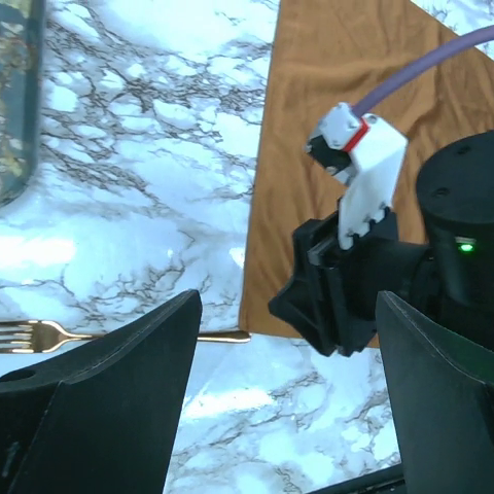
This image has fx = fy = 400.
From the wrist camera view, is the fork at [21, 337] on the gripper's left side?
Yep.
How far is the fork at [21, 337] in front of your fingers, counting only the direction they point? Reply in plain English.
The fork at [21, 337] lies ahead of the gripper tips, along the gripper axis, by 2.3 in.
